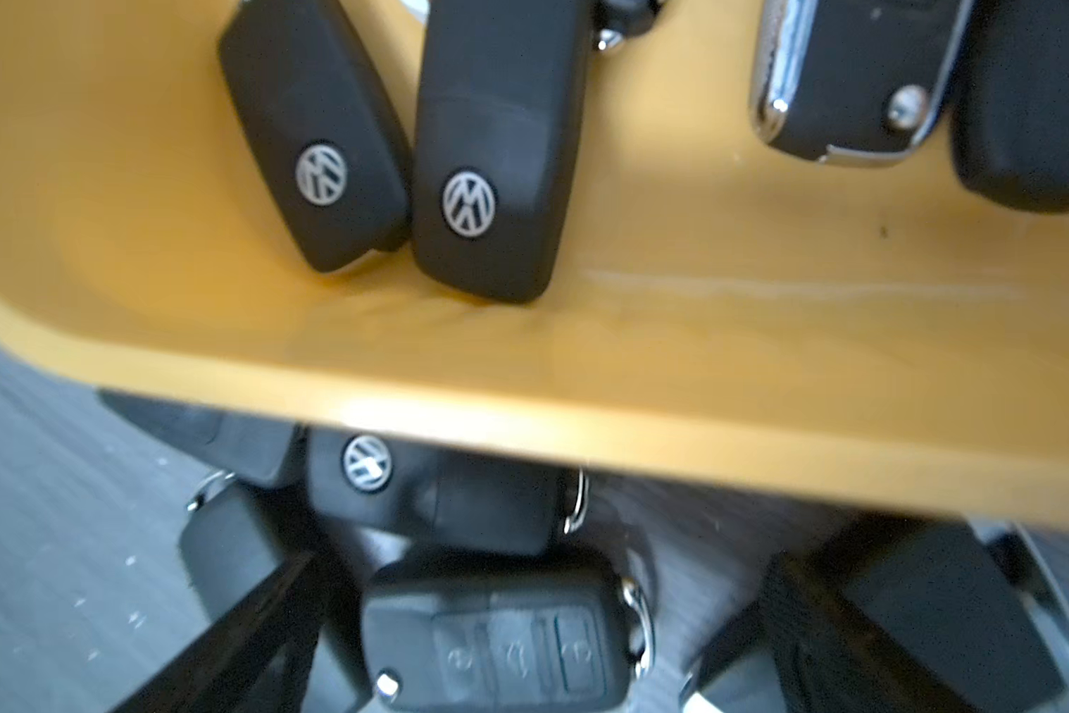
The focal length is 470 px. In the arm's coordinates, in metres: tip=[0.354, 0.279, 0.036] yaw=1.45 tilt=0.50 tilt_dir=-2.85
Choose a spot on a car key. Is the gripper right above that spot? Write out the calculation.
Car key: pixel (507, 640)
Spot straight below the gripper: (569, 553)
Gap right in the image ≈ -0.012 m
Gap up in the image ≈ -0.018 m
Image right, in the arm's axes = (cos(yaw), sin(yaw)) = (cos(1.45), sin(1.45)) = (0.121, 0.993)
Image up, in the arm's axes = (-sin(yaw), cos(yaw)) = (-0.993, 0.121)
Move = gap right × image right + gap up × image up = -0.012 × (0.121, 0.993) + (-0.018) × (-0.993, 0.121) = (0.016, -0.014) m
Goal = tip + move = (0.354, 0.279) + (0.016, -0.014) = (0.370, 0.265) m
Distance to move = √(0.016² + (-0.014)²) = 0.021 m
Lined up (within 0.02 m)? 0.021 ≥ 0.02, so no
